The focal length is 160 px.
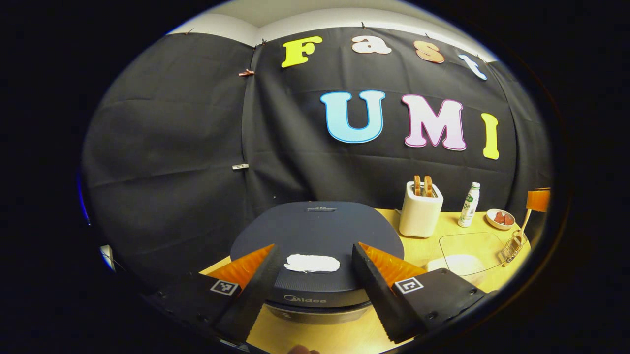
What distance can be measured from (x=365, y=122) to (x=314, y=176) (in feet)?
1.362

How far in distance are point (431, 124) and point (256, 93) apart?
1.040 metres

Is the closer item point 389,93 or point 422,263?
point 422,263

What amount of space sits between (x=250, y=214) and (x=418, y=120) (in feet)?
3.807

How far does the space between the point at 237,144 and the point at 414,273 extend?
0.980 metres

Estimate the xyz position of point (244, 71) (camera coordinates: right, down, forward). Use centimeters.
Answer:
(-47.6, -84.2, 75.5)

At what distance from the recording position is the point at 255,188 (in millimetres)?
929

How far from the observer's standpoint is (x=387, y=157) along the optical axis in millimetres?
706

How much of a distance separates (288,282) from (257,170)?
2.887 ft

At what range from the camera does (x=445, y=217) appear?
0.510m

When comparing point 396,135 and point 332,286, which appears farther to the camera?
point 396,135

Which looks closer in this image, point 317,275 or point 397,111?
point 317,275

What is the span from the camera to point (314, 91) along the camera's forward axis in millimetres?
745

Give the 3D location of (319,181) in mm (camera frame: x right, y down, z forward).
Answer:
(26, 13, 825)

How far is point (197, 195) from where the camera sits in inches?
24.97

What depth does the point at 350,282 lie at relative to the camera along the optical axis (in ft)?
0.358

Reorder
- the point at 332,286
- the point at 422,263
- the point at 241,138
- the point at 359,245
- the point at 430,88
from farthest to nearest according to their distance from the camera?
the point at 241,138
the point at 430,88
the point at 422,263
the point at 359,245
the point at 332,286

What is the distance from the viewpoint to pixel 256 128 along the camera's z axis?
876 millimetres

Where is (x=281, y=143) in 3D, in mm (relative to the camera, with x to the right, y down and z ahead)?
(-187, -227, 858)

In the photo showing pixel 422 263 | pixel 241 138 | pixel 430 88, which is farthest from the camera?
pixel 241 138

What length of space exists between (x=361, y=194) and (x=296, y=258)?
69.5 cm

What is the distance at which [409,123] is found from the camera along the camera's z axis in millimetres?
625

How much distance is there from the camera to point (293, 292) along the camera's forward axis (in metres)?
0.105
